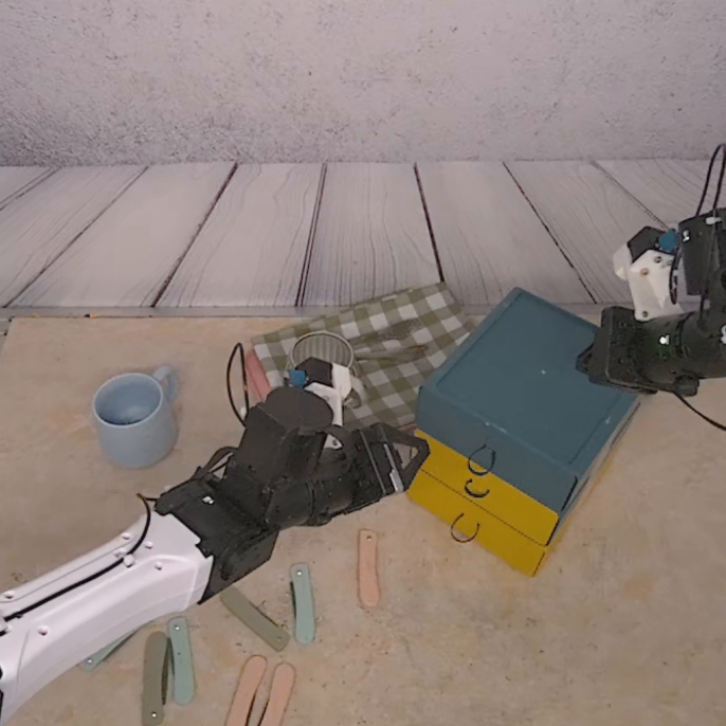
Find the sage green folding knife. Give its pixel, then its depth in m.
(158, 647), 0.892 m
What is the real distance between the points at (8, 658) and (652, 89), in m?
0.963
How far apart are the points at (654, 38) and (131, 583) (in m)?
0.863
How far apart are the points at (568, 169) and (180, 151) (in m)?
0.528
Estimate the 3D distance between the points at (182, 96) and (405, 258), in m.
0.401
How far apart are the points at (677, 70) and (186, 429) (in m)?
0.775
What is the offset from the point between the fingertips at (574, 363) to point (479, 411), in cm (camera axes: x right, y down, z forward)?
-8.6, 4.9, 3.6
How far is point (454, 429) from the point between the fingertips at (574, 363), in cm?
13.5
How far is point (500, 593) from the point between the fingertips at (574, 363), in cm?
31.0
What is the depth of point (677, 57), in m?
0.972
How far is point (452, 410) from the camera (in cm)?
83.1
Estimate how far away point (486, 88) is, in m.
1.003
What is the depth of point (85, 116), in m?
1.028
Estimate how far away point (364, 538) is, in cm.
97.5
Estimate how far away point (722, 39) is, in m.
0.953
